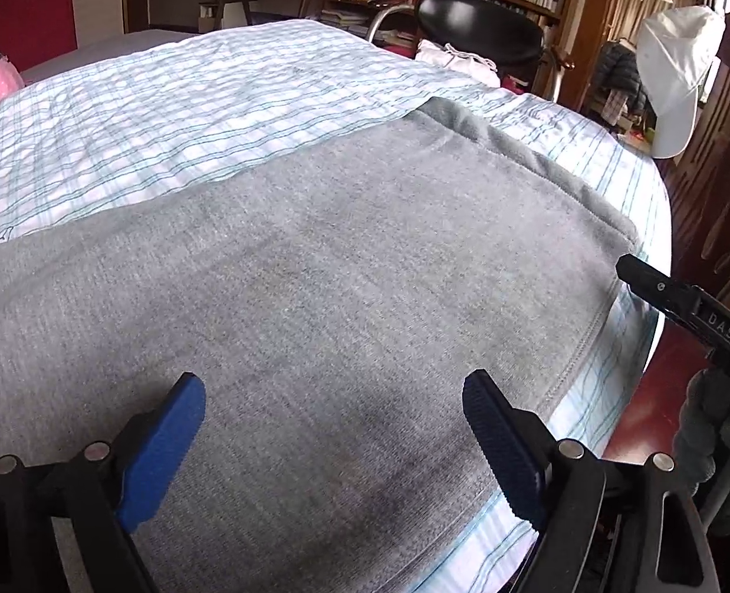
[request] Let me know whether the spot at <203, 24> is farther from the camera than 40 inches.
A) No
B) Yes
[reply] B) Yes
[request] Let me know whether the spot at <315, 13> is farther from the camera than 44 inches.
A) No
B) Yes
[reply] B) Yes
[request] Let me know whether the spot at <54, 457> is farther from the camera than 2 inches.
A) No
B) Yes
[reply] B) Yes
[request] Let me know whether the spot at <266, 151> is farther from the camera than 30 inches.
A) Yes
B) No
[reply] B) No
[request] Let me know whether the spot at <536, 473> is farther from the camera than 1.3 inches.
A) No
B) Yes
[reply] B) Yes
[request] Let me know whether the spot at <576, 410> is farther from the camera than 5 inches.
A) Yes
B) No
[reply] A) Yes
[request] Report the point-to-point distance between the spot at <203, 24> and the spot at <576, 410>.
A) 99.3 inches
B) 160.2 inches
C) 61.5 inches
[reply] B) 160.2 inches
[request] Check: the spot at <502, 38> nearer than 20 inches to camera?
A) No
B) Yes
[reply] A) No
